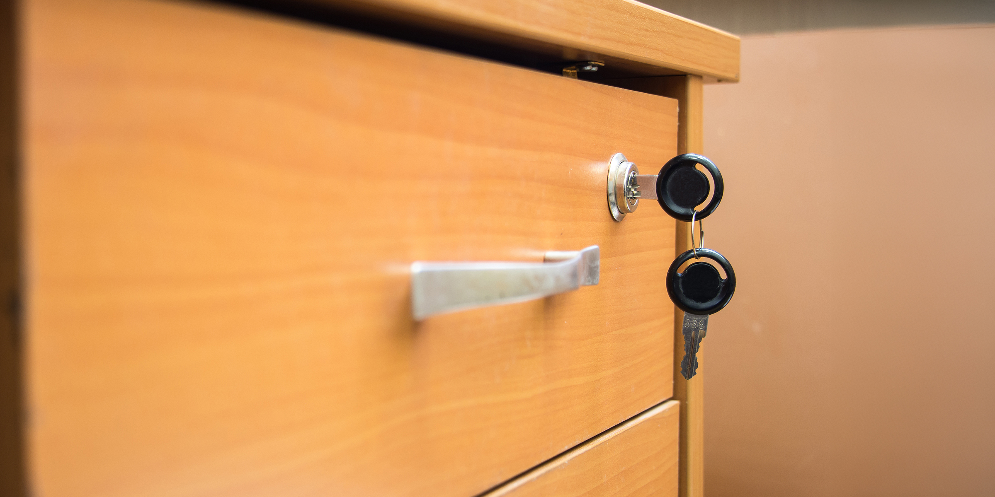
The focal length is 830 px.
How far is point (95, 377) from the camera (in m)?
0.186
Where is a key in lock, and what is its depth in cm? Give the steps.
Pixel: (665, 187)
Edges: (608, 187), (724, 187)
Size in the image = 724 - 608 = 116 px
Physical size ≈ 4.3 cm
Depth = focal length · physical size / size in the image = 830 · 4.3 / 116 = 30.8 cm
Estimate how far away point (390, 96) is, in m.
0.230
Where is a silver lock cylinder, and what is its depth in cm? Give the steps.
Pixel: (627, 187)
Edges: (624, 155), (624, 218)
Size in the image = 218 - 155 = 63 px
Physical size ≈ 2.4 cm
Depth = focal length · physical size / size in the image = 830 · 2.4 / 63 = 31.6 cm
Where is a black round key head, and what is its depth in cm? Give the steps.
Pixel: (700, 283)
Edges: (667, 284), (735, 281)
Size in the image = √((735 - 667)² + (284 - 281)²) = 68 px
Physical size ≈ 2.6 cm
Depth = focal length · physical size / size in the image = 830 · 2.6 / 68 = 31.7 cm
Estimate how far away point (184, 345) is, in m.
0.196
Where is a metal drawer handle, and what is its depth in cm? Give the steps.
Pixel: (498, 281)
Edges: (411, 293), (598, 267)
Size in the image = √((598 - 411)² + (293 - 267)²) = 189 px
Physical size ≈ 5.4 cm
Depth = focal length · physical size / size in the image = 830 · 5.4 / 189 = 23.7 cm
